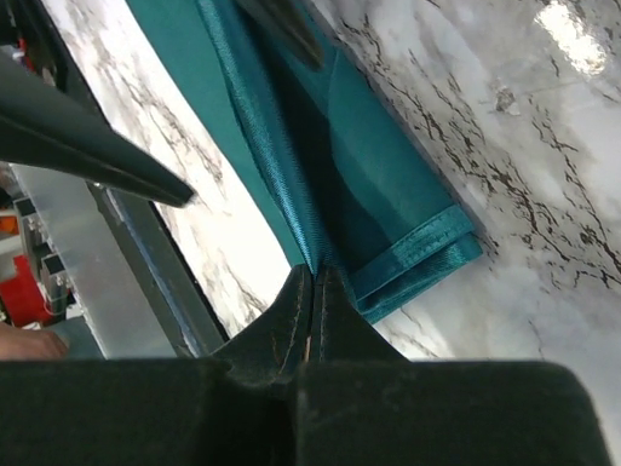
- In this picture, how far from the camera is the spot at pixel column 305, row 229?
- 14.1 centimetres, roughly.
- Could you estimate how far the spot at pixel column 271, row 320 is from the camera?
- It's roughly 10.1 centimetres from the lens.
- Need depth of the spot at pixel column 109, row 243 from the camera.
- 52.1 centimetres or so.
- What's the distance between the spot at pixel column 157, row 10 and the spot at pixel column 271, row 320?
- That's roughly 20.7 centimetres.
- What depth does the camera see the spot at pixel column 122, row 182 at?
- It's about 12.1 centimetres away.
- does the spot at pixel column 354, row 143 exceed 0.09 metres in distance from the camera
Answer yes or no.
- Yes.
